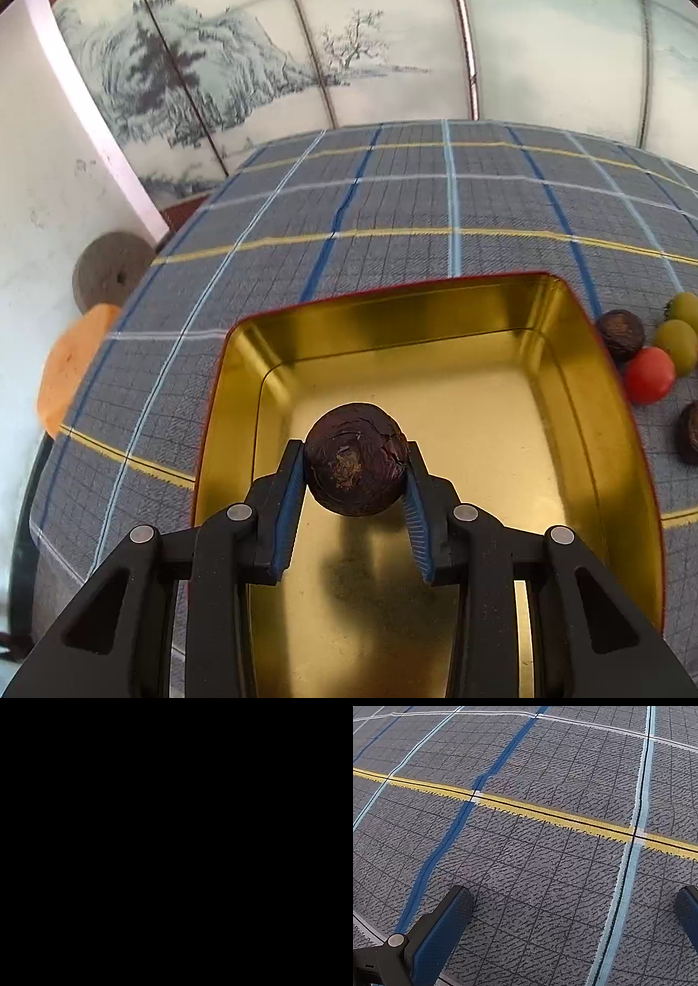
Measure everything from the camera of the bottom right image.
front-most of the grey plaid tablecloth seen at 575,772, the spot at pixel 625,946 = the spot at pixel 625,946
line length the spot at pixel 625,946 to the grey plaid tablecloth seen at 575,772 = 4 in
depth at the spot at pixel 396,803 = 7 in
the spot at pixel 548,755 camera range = 7 in
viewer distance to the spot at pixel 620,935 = 4 in
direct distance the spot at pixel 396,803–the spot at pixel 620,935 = 7 in
